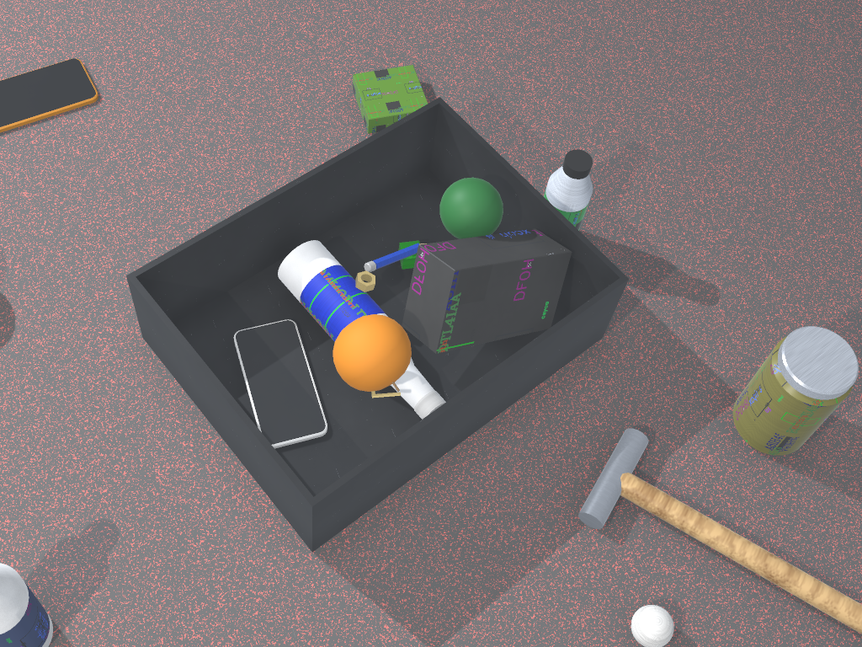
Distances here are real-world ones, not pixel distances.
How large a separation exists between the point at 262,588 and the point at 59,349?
339 mm

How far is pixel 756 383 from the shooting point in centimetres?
111.0

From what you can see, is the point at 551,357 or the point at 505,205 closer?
the point at 551,357

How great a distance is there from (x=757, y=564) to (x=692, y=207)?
17.78 inches

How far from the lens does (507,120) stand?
53.76 inches

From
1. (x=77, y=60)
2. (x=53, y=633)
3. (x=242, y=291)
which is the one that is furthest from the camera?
(x=77, y=60)

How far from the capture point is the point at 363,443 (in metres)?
1.12

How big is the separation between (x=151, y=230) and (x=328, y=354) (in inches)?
10.06

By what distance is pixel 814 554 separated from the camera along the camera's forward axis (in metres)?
1.10

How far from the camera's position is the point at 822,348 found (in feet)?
3.49

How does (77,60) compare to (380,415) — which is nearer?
(380,415)

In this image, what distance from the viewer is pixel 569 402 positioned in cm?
116.8

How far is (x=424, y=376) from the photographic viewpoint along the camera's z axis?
45.87 inches

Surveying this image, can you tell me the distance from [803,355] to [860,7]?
717 mm

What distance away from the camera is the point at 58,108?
129.9 cm

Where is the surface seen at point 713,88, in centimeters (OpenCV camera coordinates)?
(36.9, -30.8, 142.7)

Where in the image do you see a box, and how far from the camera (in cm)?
(387, 96), 133.1 cm

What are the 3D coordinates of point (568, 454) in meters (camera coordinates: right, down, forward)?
(0.143, 0.136, 1.137)
